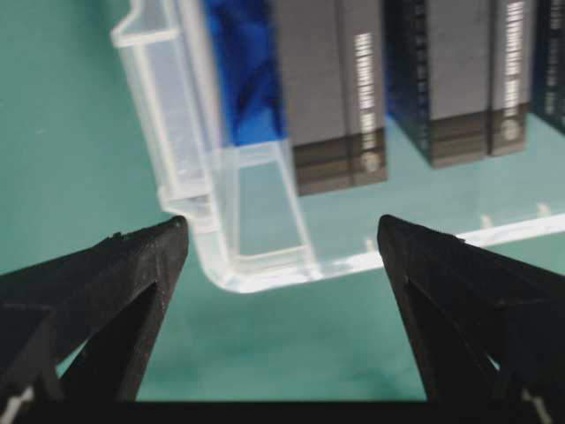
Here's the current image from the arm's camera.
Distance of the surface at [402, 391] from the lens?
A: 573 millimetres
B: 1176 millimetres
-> A: 573 millimetres
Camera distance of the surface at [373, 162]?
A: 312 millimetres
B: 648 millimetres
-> A: 312 millimetres
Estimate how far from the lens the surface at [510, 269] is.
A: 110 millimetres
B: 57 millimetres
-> A: 110 millimetres
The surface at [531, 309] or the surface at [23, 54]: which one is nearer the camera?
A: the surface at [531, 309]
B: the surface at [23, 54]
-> A: the surface at [531, 309]
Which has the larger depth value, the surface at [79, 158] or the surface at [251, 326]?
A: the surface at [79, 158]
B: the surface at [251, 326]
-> B: the surface at [251, 326]
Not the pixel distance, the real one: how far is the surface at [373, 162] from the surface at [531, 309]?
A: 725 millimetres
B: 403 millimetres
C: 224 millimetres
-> C: 224 millimetres
